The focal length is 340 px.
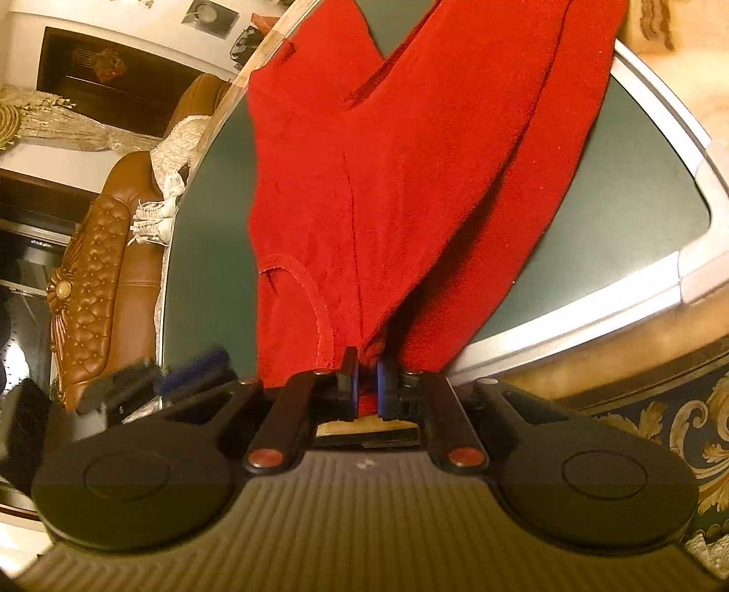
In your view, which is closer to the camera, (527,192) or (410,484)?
(410,484)

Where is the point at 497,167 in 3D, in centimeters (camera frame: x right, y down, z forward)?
(5.7, -5.6, 13.6)

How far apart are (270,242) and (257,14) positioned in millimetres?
2167

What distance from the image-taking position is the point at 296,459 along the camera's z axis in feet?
0.20

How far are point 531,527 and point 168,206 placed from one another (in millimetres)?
1633

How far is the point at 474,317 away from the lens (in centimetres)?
13.7

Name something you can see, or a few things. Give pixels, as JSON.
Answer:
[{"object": "garment", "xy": [387, 182]}]

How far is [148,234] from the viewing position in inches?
54.33

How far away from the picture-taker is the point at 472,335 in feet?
0.44

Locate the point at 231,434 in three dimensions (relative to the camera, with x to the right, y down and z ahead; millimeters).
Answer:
(-31, 31, 68)

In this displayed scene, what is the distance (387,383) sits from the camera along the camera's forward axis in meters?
0.10

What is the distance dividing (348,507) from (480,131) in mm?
153

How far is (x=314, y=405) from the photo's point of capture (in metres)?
0.09

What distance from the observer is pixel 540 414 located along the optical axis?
7.4cm

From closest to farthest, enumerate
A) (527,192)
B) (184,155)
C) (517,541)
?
(517,541)
(527,192)
(184,155)

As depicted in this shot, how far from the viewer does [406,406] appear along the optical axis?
0.314 feet

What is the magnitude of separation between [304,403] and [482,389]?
0.05 meters
